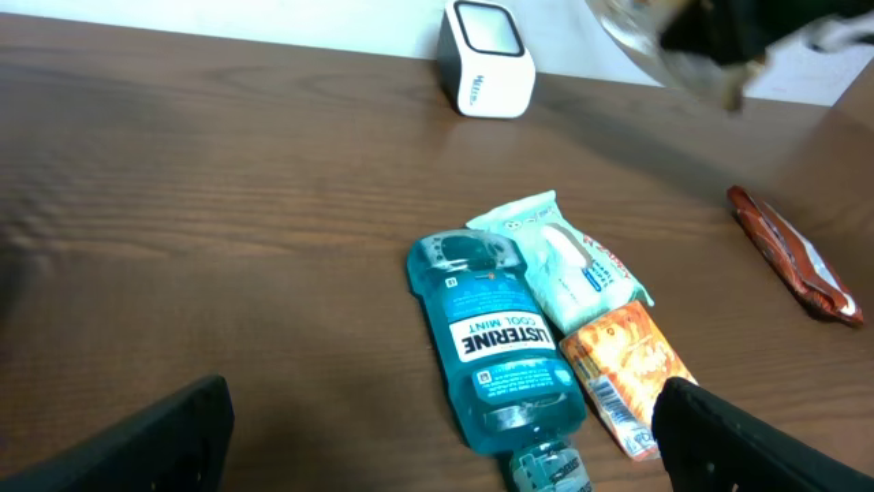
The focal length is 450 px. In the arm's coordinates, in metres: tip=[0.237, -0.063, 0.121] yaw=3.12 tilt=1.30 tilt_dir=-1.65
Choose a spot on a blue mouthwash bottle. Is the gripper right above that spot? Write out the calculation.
Blue mouthwash bottle: pixel (511, 384)
Where the gripper would land: below the image
Gap right in the image ≈ 0.058 m
Gap up in the image ≈ 0.065 m
Image right, in the arm's axes = (cos(yaw), sin(yaw)) = (cos(3.12), sin(3.12)) = (-1.000, 0.022)
Image up, in the arm's axes = (-sin(yaw), cos(yaw)) = (-0.022, -1.000)
Move = gap right * image right + gap up * image up = 0.058 * (-1.000, 0.022) + 0.065 * (-0.022, -1.000) = (-0.059, -0.064) m
Goal = tip + move = (0.237, -0.063) + (-0.059, -0.064) = (0.178, -0.127) m
Length of the move = sqrt((-0.059)^2 + (-0.064)^2) = 0.087 m
Lined up (within 0.02 m)? 0.087 >= 0.02, so no
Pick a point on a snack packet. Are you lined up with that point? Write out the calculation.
Snack packet: pixel (620, 354)
Where the gripper would land: below the image
Gap right in the image ≈ 0.121 m
Gap up in the image ≈ 0.090 m
Image right, in the arm's axes = (cos(yaw), sin(yaw)) = (cos(3.12), sin(3.12)) = (-1.000, 0.022)
Image up, in the arm's axes = (-sin(yaw), cos(yaw)) = (-0.022, -1.000)
Move = gap right * image right + gap up * image up = 0.121 * (-1.000, 0.022) + 0.090 * (-0.022, -1.000) = (-0.123, -0.087) m
Goal = tip + move = (0.237, -0.063) + (-0.123, -0.087) = (0.114, -0.150) m
Length of the move = sqrt((-0.123)^2 + (-0.087)^2) = 0.151 m
Lined up (within 0.02 m)? 0.151 >= 0.02, so no
